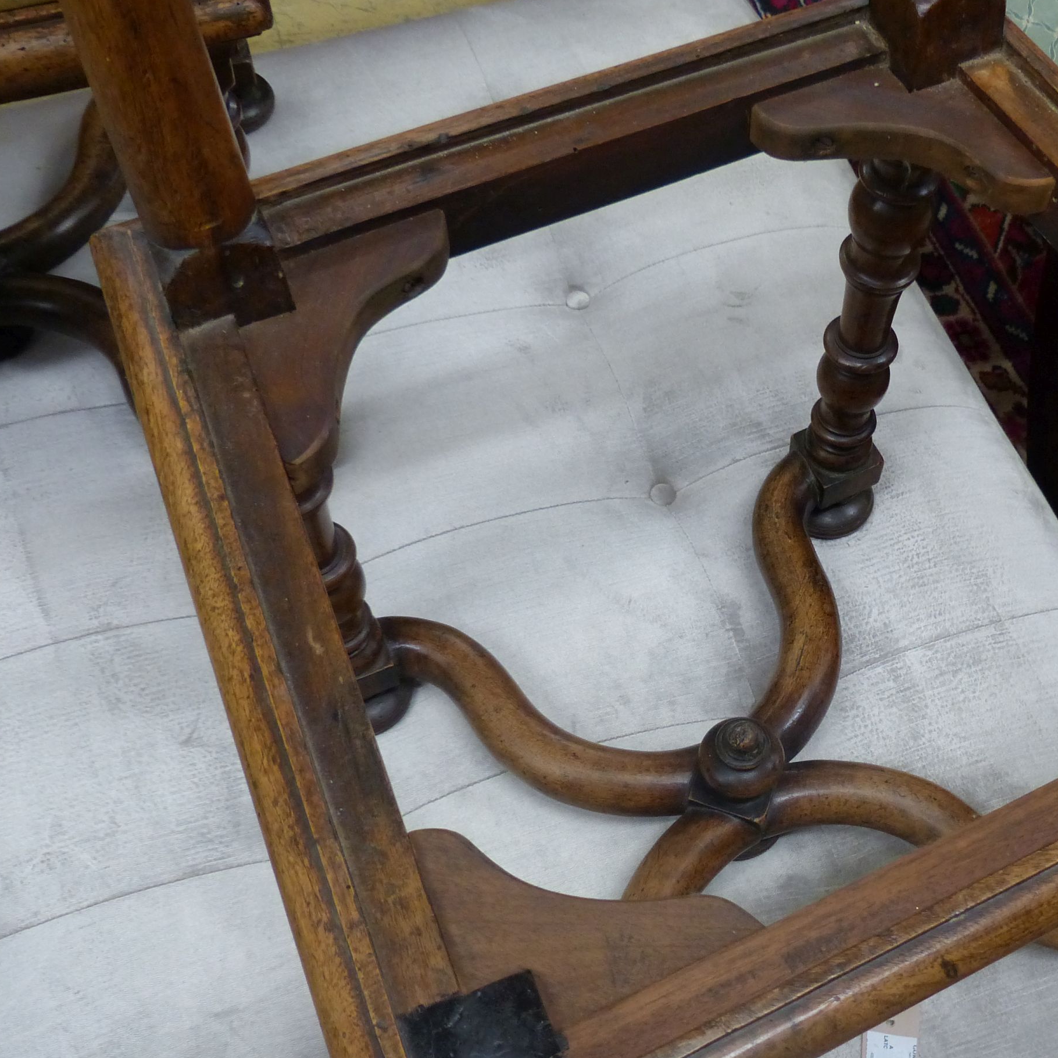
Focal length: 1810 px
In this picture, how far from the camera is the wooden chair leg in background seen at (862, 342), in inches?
44.8

